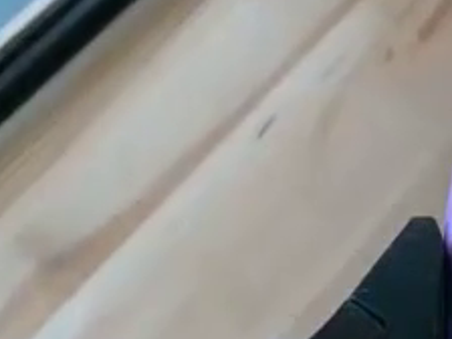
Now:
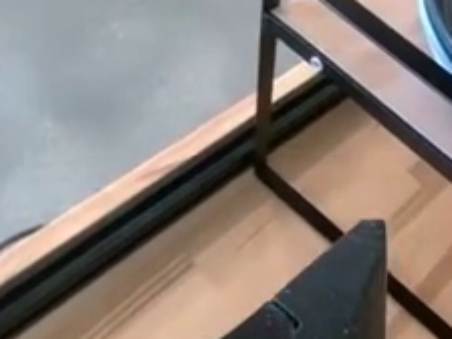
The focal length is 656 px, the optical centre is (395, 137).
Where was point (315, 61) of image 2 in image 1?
out of view
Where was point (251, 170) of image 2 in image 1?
out of view
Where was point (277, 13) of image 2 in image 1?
out of view
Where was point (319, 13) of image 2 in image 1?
out of view
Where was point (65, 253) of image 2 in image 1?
out of view
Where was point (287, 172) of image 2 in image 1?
out of view
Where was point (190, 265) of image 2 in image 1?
out of view
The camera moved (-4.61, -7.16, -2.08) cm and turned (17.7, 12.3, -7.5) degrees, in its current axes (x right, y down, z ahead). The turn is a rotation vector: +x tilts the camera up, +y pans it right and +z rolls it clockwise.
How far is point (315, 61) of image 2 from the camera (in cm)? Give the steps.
Same point in image 1: out of view, so can't triangulate
Depth ≈ 29.7 cm
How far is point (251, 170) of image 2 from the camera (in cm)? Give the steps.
Same point in image 1: out of view, so can't triangulate
Depth ≈ 42.2 cm
